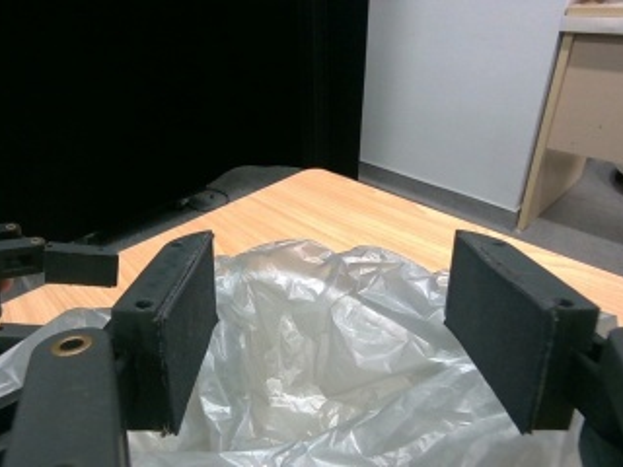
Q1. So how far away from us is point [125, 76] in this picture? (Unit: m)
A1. Its depth is about 1.28 m.

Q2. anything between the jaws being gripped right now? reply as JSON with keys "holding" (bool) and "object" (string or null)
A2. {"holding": false, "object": null}

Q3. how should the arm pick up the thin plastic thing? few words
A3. Pinch a raised fold, lift slowly, avoid tearing.

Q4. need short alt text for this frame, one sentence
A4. Open gripper jaws over a crumpled translucent plastic bag on a light wood table.

